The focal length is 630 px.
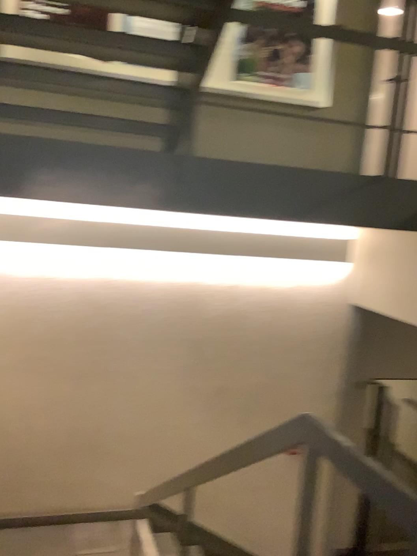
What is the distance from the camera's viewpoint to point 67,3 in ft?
9.60

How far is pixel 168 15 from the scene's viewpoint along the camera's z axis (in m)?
2.99

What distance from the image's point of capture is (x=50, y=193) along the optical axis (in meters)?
3.79

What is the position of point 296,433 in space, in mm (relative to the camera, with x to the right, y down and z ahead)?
(280, 496, 2004)

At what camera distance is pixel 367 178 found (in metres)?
4.31

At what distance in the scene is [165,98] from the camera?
141 inches

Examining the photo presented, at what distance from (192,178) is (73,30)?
119cm

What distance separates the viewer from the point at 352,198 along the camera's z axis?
13.9ft

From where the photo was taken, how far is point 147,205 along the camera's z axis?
394 centimetres

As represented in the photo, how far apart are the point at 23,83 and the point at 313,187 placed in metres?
1.90

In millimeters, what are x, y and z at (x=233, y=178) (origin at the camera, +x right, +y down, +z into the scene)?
(162, -635, 4035)

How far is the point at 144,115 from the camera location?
12.1 feet

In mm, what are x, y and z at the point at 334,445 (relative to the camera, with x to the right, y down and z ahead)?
(359, 476, 1781)

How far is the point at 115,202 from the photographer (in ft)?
12.8
